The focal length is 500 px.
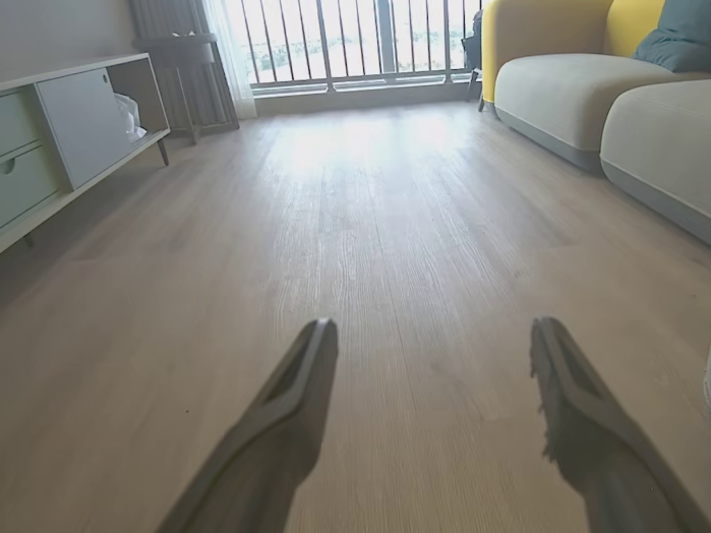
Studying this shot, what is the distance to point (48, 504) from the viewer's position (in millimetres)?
789

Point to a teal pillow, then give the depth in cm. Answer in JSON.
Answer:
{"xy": [697, 18], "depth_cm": 150.6}

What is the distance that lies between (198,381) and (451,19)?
3.157 m

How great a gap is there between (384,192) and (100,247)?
907 millimetres

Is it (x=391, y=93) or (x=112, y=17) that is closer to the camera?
(x=112, y=17)

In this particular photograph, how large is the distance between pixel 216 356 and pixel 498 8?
2.259 m

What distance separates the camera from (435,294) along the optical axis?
113.5 cm

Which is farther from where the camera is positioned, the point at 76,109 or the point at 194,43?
the point at 194,43

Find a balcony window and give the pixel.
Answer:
[370,14]

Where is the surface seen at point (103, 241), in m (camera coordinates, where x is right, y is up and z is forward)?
(-0.774, 0.077, 1.706)

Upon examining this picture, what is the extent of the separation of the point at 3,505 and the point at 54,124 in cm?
108.6

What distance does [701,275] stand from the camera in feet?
3.417

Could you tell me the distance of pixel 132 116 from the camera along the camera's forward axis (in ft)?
7.050

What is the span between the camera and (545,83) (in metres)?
1.900

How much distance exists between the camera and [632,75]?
155.3 cm

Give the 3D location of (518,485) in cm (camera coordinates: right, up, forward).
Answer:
(22.1, -30.3, 65.3)

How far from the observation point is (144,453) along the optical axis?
84.5 cm

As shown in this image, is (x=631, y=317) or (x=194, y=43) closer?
(x=631, y=317)

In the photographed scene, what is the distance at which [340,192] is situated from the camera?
1863 millimetres
